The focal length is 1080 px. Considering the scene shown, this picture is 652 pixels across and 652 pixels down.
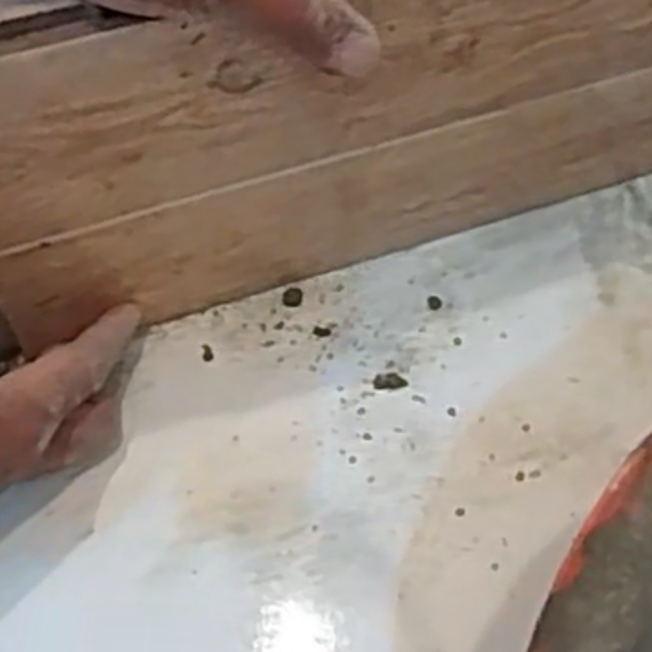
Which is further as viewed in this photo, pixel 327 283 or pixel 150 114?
pixel 327 283

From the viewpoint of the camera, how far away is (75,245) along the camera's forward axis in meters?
0.450

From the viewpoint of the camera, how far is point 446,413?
1.619ft

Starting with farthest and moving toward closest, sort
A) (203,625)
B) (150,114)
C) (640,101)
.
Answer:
(640,101)
(203,625)
(150,114)

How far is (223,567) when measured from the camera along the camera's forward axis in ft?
1.519

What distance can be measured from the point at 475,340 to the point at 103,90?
216 mm

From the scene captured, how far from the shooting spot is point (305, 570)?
46.0 cm

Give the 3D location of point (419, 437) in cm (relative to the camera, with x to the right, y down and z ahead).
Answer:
(4.2, 5.1, 48.8)

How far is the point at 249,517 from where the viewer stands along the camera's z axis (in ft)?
1.552

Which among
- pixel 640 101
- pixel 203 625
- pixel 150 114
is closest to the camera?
pixel 150 114

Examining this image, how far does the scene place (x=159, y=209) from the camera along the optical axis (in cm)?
45.0

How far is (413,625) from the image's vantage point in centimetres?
44.5

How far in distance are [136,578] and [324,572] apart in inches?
3.12

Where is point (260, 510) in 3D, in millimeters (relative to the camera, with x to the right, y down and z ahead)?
(-28, 81, 475)

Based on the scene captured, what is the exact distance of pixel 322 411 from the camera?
497mm

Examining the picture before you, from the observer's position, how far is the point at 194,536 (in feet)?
1.544

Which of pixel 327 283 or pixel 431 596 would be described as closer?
pixel 431 596

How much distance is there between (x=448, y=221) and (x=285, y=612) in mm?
203

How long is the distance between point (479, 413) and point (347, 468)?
65 millimetres

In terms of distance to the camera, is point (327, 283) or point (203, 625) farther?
point (327, 283)

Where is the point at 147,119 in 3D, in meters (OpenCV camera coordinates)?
(-0.065, -0.075, 0.402)

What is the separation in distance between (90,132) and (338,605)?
0.702ft

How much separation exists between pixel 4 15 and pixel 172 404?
20.1 cm
